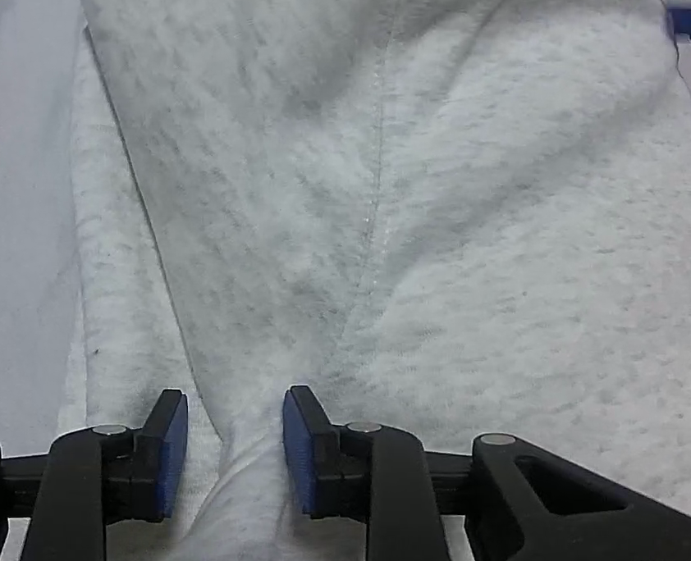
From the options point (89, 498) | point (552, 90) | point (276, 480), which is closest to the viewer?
point (89, 498)

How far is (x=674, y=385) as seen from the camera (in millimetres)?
169

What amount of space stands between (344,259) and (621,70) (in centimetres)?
12.8

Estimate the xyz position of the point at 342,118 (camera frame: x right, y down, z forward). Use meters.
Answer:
(0.000, -0.046, 0.172)

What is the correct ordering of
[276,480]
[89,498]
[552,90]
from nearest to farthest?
[89,498]
[276,480]
[552,90]

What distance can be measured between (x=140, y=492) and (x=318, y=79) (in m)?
0.125

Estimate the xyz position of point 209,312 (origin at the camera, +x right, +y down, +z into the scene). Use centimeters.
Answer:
(-3.6, 0.9, 16.2)

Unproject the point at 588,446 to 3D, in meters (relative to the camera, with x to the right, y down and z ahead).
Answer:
(0.070, 0.046, 0.159)

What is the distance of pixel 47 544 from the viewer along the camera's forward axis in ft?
0.214

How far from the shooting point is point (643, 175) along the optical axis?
0.618 feet

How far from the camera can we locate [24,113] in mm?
221

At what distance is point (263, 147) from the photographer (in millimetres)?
166

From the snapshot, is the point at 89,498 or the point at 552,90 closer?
the point at 89,498

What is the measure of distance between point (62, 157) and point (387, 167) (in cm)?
13.3

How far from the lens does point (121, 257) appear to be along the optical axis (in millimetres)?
168

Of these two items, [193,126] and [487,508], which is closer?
[487,508]

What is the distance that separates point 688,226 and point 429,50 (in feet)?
0.350

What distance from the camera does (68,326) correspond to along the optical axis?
198 mm

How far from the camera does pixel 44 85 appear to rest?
0.228m

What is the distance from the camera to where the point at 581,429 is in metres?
0.159

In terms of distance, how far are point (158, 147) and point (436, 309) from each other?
9.1 cm

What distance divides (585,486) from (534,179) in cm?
11.0
